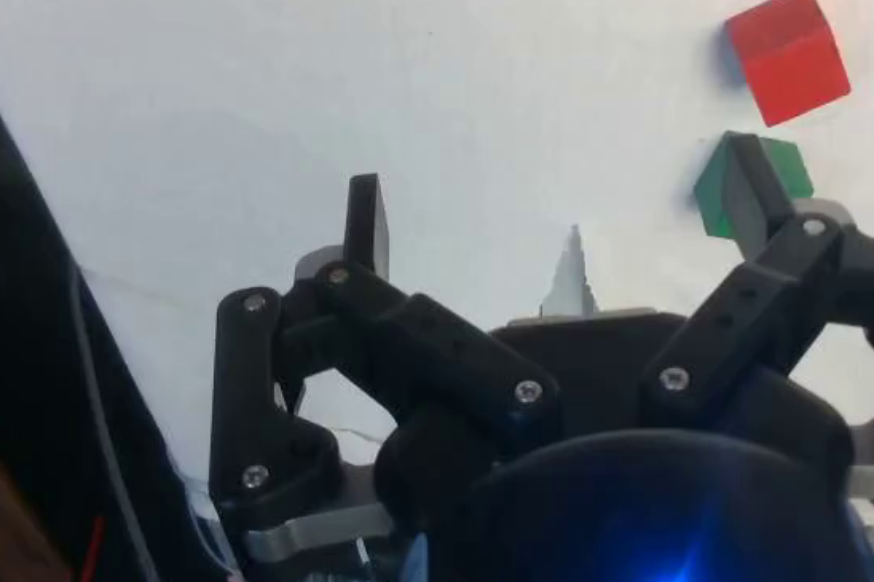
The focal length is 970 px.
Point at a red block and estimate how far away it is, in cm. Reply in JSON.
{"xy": [782, 39], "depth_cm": 53.1}
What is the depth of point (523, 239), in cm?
69.6
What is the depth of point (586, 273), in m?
0.691
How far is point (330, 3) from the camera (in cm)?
56.6
